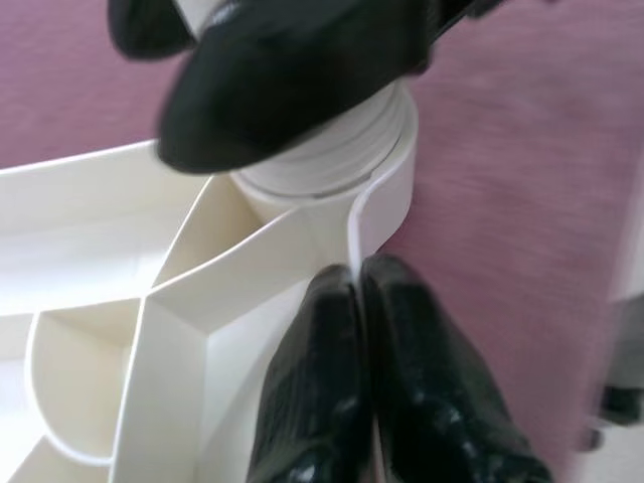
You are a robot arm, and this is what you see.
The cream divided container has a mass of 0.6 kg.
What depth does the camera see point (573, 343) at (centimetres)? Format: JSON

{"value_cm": 12.7}

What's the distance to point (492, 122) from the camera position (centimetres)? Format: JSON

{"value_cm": 18.0}

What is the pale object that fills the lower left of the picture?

A cream tray with compartments

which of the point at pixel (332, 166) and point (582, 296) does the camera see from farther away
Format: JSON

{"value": "point (582, 296)"}

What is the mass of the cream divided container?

The cream divided container has a mass of 0.6 kg.

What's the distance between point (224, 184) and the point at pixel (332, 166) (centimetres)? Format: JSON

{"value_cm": 5.1}

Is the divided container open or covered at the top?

The divided container is open at the top.

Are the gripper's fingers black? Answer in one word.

Yes

